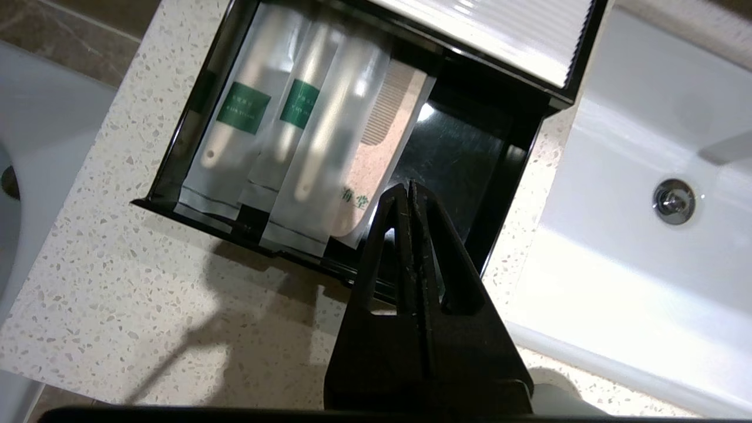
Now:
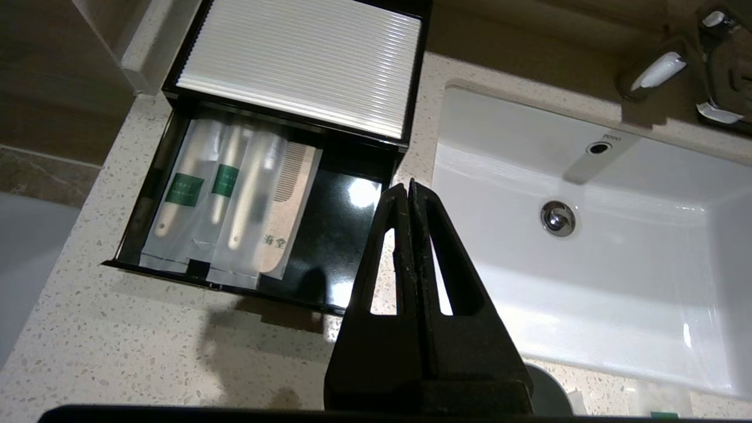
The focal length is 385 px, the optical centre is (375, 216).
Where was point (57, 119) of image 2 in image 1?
out of view
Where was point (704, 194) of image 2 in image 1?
out of view
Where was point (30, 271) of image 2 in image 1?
[59, 155]
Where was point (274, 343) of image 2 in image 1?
[335, 323]
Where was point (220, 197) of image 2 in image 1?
[290, 127]
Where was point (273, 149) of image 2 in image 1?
[370, 68]
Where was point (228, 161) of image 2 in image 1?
[306, 75]
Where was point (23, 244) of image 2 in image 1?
[50, 122]
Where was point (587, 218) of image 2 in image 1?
[711, 208]
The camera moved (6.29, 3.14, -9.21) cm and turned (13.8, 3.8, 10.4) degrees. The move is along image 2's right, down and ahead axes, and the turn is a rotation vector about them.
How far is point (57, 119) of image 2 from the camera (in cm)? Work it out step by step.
In image 1: out of view, so can't triangulate
Depth by eye: about 47.5 cm
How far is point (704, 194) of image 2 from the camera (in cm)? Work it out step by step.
In image 1: out of view, so can't triangulate
Depth by eye: about 57.6 cm
